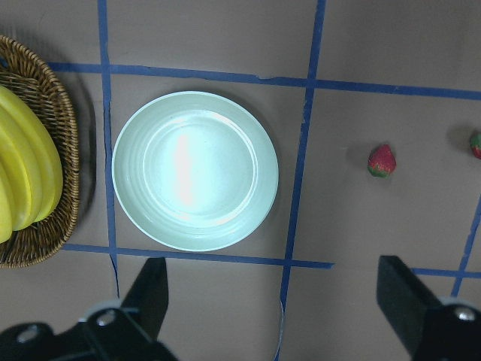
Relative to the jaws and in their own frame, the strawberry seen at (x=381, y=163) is 0.14 meters to the right, 0.01 meters up and 0.26 meters forward.
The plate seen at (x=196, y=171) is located 0.29 meters from the end effector's fingertips.
